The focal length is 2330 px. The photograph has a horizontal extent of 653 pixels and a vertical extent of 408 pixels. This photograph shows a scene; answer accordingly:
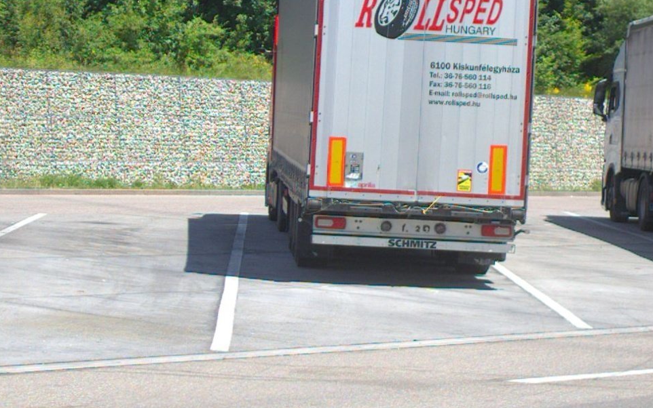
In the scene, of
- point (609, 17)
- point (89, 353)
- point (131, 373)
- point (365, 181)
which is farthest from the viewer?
point (609, 17)

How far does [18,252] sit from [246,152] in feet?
86.6

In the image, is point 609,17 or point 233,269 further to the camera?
point 609,17

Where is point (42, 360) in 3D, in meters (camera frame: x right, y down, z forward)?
(-2.20, 1.21, 17.92)

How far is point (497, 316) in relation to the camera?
2340 cm

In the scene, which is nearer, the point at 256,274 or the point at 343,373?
the point at 343,373

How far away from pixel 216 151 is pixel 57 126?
4.85 m

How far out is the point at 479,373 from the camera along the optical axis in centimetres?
1724

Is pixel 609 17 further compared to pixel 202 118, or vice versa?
pixel 609 17

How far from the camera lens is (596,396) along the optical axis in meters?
15.5

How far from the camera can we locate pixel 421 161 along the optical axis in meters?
26.9

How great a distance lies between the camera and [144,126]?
53.2 meters

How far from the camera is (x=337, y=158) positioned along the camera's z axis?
1056 inches

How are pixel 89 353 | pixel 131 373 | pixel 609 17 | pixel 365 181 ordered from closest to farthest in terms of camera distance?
pixel 131 373 < pixel 89 353 < pixel 365 181 < pixel 609 17

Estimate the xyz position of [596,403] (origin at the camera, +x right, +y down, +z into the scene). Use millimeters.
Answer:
(1718, 1266, 14866)

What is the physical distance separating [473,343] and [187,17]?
37.9 meters

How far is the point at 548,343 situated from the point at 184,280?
22.0ft

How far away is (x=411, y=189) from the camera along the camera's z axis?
26783 millimetres

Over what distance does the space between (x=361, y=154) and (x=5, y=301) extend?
18.6 feet

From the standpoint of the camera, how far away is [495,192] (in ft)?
88.0

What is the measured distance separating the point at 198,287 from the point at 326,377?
8.60 metres

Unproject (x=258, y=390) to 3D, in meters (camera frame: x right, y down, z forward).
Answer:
(-0.45, 1.25, 15.60)

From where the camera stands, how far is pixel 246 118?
182 feet
